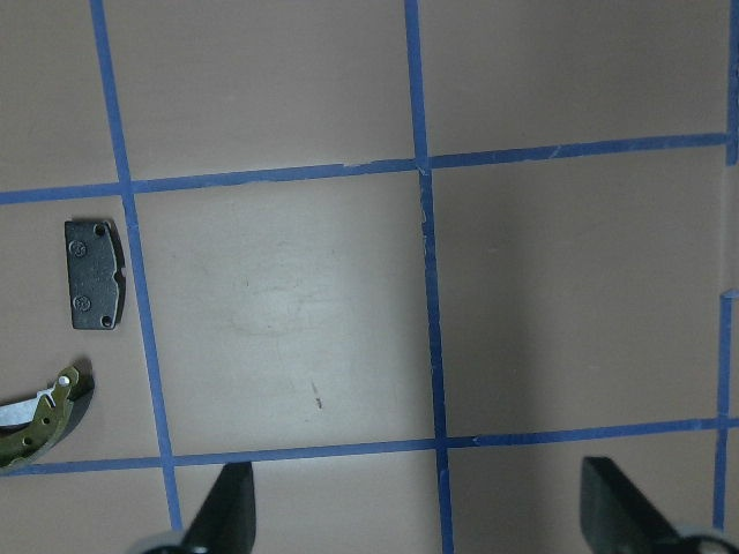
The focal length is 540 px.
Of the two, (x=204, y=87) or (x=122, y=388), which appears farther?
(x=122, y=388)

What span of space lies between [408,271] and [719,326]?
10.38 inches

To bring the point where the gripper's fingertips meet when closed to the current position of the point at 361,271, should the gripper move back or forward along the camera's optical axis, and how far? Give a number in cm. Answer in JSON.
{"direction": "forward", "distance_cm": 28.3}

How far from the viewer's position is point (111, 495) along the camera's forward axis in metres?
0.481

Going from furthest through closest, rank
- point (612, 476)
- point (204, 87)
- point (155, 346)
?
1. point (155, 346)
2. point (204, 87)
3. point (612, 476)

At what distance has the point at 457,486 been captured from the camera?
0.474 metres

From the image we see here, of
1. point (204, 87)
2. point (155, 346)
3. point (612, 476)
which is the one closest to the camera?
point (612, 476)

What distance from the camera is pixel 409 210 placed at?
0.434 meters

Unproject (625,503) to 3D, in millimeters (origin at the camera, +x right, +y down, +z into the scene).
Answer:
(57, 51, 120)

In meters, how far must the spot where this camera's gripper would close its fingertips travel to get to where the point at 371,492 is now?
0.342

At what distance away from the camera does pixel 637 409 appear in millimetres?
458

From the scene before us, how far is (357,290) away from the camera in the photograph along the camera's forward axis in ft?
1.462

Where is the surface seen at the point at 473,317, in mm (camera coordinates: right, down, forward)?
(85, 32, 448)

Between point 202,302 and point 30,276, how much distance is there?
5.74 inches

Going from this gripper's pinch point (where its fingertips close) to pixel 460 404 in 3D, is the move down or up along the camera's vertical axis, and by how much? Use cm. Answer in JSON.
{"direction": "down", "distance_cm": 5.0}

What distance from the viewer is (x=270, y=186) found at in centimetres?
43.2

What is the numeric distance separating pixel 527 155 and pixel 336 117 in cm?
15.4

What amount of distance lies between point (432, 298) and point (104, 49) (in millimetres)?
326

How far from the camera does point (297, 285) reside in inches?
17.55

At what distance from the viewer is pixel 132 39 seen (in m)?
0.415

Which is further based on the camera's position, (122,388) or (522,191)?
(122,388)

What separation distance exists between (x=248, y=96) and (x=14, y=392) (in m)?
0.328

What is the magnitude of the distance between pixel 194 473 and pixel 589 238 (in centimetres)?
39.5

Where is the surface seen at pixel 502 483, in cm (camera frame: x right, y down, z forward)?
(11.5, 18.0, 47.2)

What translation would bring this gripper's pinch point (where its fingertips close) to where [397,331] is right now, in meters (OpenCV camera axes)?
(0.009, -0.013, 0.291)

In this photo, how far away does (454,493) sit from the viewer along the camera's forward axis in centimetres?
47.5
